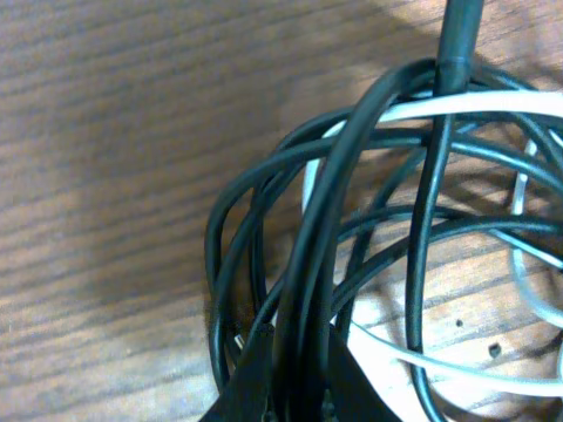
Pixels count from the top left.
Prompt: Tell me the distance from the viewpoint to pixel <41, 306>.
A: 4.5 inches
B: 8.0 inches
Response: A: 4.5 inches

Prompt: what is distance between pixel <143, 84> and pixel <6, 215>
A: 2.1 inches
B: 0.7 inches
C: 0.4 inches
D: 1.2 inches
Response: A: 2.1 inches

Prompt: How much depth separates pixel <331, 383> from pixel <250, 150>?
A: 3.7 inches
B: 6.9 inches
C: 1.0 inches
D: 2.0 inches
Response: D: 2.0 inches

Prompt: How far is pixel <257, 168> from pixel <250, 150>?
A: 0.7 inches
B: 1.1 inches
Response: A: 0.7 inches

